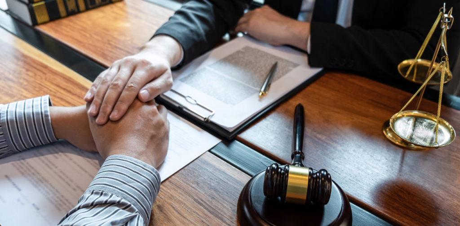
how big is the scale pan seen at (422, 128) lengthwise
approximately 9.6 centimetres
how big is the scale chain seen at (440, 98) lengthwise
approximately 12.2 centimetres
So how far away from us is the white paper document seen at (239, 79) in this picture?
approximately 73.9 centimetres
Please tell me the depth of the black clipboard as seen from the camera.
approximately 61.4 centimetres
